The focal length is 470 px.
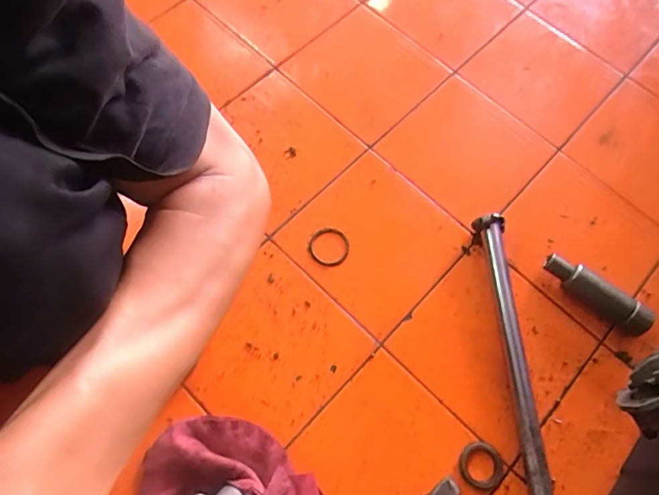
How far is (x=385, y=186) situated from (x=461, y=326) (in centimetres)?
21.2

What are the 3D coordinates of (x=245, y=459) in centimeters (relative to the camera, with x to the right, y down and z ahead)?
(-9.3, 23.5, 51.7)

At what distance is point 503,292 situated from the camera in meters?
0.591

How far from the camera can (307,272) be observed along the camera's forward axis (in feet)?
1.991

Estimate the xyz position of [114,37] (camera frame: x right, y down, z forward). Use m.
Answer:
(-0.095, -0.092, 0.205)

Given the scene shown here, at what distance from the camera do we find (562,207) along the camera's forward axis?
0.653 metres

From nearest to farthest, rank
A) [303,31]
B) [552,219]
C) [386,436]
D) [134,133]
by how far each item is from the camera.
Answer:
[134,133] → [386,436] → [552,219] → [303,31]

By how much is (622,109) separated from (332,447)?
662 millimetres

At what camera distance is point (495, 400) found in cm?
56.3

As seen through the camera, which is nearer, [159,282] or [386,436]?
[159,282]

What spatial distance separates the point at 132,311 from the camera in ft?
0.757

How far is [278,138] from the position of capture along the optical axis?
0.673 m

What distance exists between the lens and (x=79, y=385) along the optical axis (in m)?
0.198

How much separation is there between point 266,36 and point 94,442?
730 mm

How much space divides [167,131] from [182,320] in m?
0.100

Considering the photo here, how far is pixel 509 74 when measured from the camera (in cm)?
74.7

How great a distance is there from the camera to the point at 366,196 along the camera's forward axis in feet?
2.110

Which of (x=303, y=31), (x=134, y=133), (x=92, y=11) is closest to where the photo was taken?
(x=92, y=11)

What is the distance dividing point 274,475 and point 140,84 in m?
0.424

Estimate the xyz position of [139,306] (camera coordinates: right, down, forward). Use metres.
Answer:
(-0.095, 0.029, 0.234)

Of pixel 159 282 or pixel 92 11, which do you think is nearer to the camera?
pixel 92 11

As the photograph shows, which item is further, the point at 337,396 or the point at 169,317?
the point at 337,396

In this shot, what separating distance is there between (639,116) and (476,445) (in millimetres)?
558
